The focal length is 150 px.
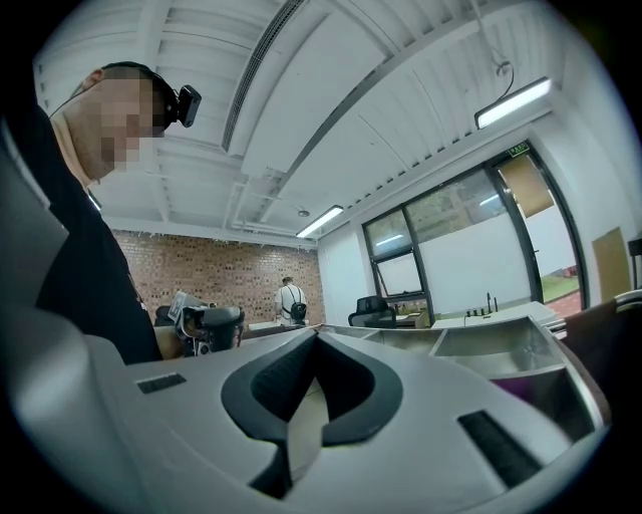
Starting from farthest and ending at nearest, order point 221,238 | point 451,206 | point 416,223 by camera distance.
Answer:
point 221,238 > point 416,223 > point 451,206

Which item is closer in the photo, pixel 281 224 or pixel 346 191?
pixel 346 191

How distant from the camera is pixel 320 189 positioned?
2223 millimetres

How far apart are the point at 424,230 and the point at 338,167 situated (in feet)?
5.41

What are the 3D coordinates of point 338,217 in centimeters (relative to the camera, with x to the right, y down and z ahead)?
(33.6, -78.1, 302.2)

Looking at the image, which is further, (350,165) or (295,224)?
(295,224)

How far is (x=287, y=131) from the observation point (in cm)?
103.3

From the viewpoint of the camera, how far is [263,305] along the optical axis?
2.71 meters

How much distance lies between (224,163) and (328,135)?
4.146 ft

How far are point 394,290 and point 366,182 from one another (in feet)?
6.09

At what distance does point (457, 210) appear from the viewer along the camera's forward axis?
1.75 meters

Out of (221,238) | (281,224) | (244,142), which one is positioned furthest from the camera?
(281,224)

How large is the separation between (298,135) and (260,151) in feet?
1.24

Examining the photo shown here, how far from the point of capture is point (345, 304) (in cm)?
290.6

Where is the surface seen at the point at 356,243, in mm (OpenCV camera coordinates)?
(646, -228, 2783)

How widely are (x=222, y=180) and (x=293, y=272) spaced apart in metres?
2.20

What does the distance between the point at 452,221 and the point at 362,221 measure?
1.55 metres

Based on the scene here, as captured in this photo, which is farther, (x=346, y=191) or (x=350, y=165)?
(x=346, y=191)

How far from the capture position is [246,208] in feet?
7.83

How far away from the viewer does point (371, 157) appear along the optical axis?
170.2 cm

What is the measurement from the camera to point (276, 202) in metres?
2.13

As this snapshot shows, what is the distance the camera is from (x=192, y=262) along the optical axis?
2219 millimetres

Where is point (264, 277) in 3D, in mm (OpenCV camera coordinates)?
(-1148, 437, 2888)
